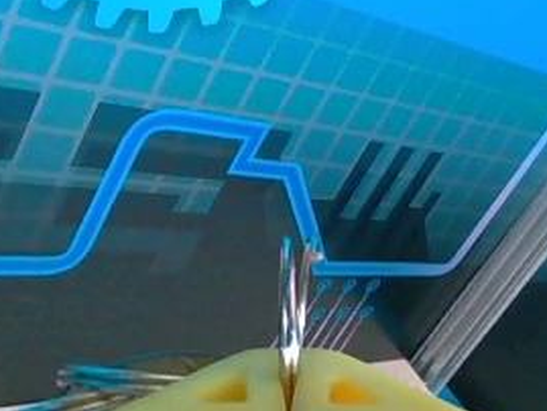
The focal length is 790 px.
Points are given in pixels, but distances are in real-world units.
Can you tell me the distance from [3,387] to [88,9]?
0.336 metres

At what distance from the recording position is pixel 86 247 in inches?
23.29

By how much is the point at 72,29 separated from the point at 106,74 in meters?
0.043

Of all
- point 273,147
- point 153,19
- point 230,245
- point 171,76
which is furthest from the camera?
point 230,245

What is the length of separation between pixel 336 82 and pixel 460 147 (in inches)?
8.01

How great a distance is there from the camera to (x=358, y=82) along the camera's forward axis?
627 millimetres

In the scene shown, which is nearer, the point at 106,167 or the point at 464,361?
the point at 106,167

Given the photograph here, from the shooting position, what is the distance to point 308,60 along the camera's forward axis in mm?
582

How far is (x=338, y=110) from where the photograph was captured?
636mm

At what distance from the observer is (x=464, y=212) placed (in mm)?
847

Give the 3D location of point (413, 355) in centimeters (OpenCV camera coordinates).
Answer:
(17.4, 18.2, 101.0)

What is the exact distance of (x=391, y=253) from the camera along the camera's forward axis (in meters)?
0.827

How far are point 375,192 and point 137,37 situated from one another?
0.321m

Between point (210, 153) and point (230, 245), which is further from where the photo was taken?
point (230, 245)

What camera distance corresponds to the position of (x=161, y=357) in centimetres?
73.3

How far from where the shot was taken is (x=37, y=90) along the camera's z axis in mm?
479

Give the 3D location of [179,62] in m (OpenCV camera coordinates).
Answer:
(-0.062, -0.096, 0.521)
